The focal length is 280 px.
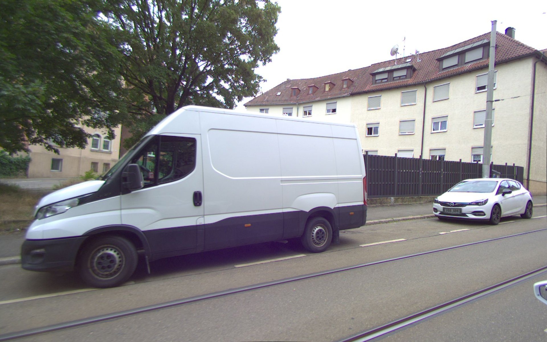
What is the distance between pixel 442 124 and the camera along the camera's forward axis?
29.3 m

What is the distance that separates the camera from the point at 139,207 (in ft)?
12.6

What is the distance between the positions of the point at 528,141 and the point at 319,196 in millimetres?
23315

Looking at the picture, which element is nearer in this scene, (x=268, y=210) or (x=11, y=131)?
(x=268, y=210)

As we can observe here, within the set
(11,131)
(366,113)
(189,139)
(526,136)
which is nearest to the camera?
(189,139)

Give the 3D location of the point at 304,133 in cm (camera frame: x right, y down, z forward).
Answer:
(57, -75, 549)

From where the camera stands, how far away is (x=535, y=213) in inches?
424

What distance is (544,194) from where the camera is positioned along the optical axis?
20559 millimetres

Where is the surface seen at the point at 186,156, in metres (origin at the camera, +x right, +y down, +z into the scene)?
(-1.38, -0.25, 4.35)

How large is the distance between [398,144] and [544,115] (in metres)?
10.8

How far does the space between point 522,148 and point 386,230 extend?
1954 centimetres

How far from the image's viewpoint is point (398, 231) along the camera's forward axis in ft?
24.5

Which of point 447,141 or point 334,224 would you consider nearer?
point 334,224

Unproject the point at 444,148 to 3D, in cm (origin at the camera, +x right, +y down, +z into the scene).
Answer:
(1488, -210, 2472)

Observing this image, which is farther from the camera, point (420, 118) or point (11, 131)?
point (420, 118)

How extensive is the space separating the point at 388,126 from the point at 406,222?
22.0m

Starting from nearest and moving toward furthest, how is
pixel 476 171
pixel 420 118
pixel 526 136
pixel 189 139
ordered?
pixel 189 139 → pixel 476 171 → pixel 526 136 → pixel 420 118

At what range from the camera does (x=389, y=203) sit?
1277 centimetres

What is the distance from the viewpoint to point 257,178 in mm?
4830

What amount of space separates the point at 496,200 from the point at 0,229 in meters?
13.5

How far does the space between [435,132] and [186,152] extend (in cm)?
2670

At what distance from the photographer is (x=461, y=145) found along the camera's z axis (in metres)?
23.5

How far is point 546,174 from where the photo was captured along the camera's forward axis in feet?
73.3
